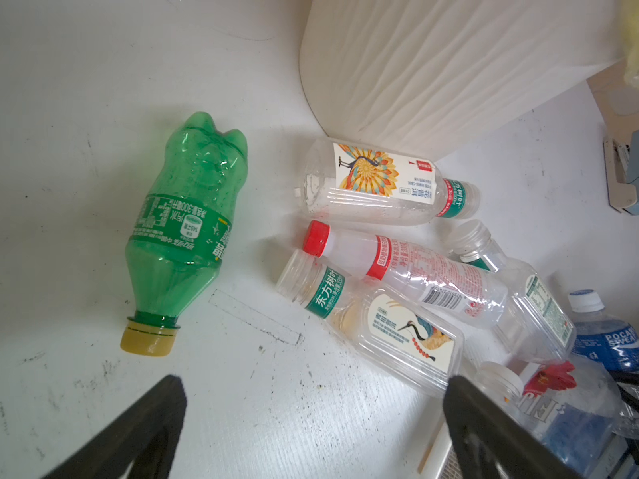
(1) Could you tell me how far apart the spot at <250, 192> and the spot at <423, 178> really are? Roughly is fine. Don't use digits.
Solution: Sixteen centimetres.
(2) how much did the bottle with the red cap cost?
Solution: i can't tell what it cost from a photo.
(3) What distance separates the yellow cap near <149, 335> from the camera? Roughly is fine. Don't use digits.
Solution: Seventeen centimetres.
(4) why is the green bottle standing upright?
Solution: it isn't upright, it's lying on its side on the white surface.
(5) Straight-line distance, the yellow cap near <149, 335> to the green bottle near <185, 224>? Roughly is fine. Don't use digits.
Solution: Seven centimetres.
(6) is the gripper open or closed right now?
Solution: it's open, with a wide gap between its two dark fingers.
